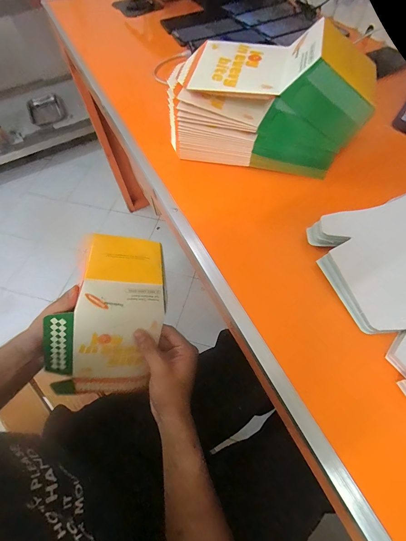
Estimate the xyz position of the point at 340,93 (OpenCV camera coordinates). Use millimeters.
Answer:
(147, -190, 284)

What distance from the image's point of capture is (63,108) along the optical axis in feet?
5.84

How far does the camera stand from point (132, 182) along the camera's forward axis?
4.501ft

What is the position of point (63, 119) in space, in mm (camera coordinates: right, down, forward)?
(-948, -1029, 1807)

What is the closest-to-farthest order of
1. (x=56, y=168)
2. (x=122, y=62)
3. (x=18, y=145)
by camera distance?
(x=122, y=62), (x=18, y=145), (x=56, y=168)

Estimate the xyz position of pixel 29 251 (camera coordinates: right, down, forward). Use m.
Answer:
(-0.978, -0.106, 1.497)

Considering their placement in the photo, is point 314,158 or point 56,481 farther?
point 314,158

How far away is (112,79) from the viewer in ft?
4.66

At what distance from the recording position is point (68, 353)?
342 millimetres

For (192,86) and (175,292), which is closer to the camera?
(192,86)

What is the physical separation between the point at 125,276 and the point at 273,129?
0.854ft

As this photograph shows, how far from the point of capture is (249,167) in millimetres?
390

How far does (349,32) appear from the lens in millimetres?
597

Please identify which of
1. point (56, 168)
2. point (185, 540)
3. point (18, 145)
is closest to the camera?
point (185, 540)

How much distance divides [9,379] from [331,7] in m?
0.97

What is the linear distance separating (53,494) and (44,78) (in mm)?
2549

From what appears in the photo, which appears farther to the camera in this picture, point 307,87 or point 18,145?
point 18,145

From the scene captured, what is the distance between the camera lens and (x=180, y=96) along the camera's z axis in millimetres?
333

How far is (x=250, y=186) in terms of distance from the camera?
0.39 m

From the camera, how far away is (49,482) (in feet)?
0.90

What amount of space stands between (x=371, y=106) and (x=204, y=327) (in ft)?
3.31

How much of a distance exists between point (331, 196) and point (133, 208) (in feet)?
4.27

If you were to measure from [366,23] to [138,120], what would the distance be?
1438mm
